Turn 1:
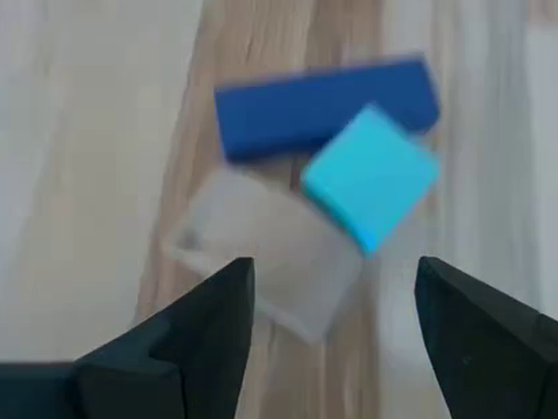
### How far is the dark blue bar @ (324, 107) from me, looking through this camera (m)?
about 0.151 m

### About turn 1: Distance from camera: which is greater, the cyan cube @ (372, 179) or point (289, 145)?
point (289, 145)

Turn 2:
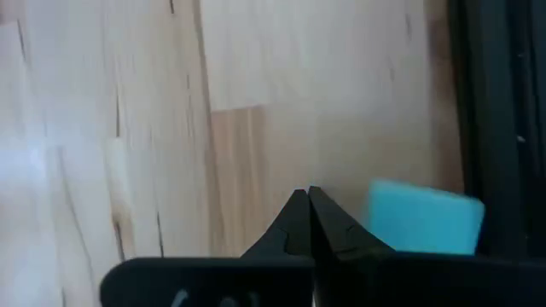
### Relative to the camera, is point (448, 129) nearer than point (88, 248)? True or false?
true

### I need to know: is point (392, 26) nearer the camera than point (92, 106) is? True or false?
true

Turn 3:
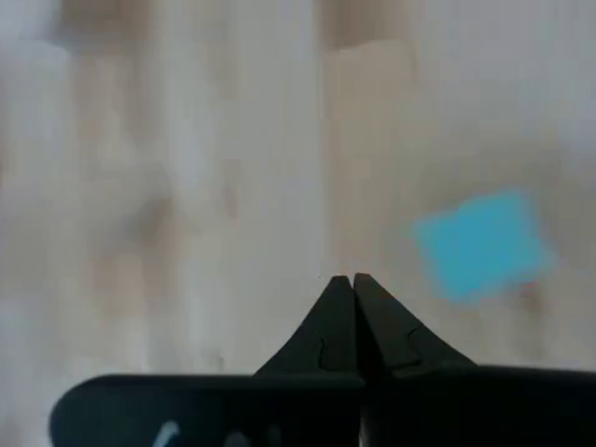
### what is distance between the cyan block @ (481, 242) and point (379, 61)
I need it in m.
about 0.085 m

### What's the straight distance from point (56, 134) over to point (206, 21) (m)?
about 0.154 m

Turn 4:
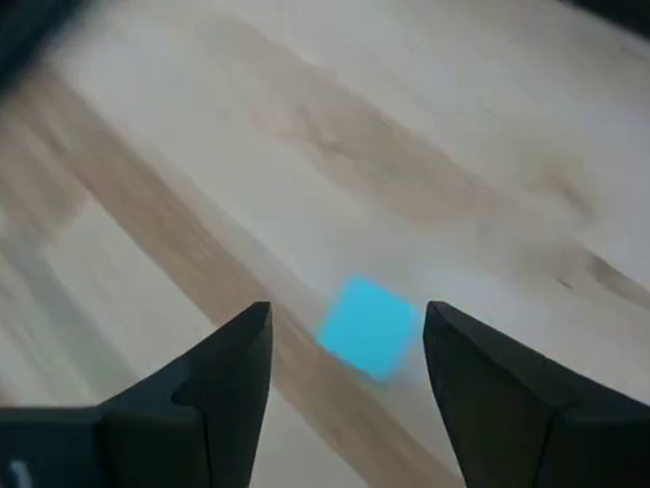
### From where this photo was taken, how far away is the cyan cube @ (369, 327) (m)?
about 0.171 m

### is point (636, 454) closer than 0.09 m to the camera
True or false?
true

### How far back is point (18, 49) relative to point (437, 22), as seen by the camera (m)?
about 0.038 m

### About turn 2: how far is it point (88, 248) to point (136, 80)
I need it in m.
about 0.083 m

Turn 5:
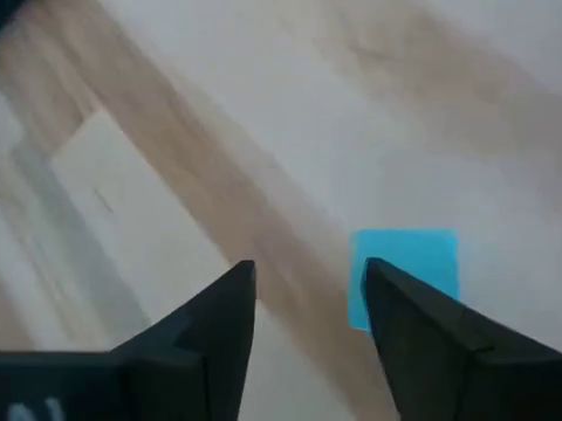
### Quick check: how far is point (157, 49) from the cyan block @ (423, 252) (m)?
about 0.168 m

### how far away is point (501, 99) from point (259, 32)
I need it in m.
about 0.111 m

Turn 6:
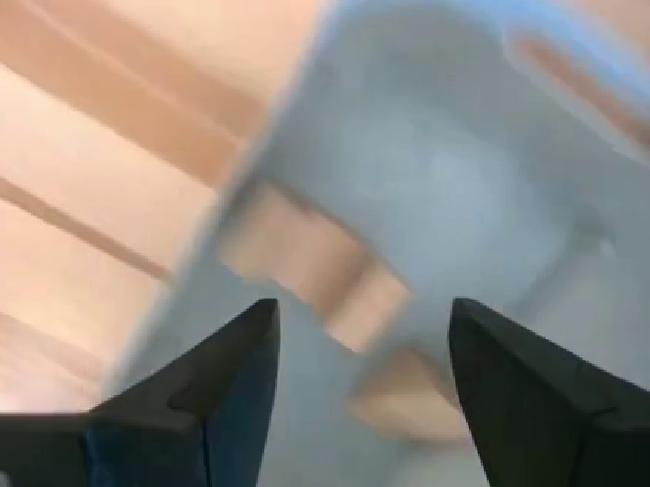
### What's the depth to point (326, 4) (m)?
about 0.165 m

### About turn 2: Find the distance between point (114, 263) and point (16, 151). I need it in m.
about 0.071 m

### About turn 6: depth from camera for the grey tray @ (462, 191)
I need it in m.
about 0.191 m

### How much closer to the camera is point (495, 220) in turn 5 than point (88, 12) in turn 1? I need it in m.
0.045 m

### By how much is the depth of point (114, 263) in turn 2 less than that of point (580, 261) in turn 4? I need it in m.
0.063 m

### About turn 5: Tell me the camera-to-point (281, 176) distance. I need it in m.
about 0.163 m

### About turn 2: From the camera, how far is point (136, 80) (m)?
about 0.117 m

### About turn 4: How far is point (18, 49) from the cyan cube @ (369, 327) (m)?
about 0.289 m

